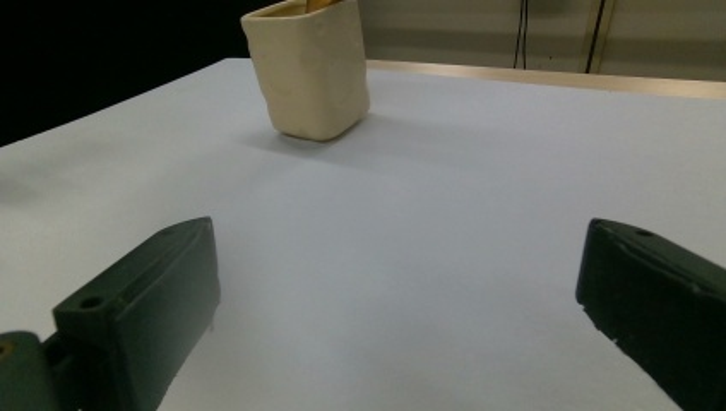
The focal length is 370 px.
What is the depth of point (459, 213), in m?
0.238
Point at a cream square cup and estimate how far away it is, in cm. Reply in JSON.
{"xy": [305, 47], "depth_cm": 28.8}
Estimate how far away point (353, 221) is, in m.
0.247
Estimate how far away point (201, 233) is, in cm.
8.0
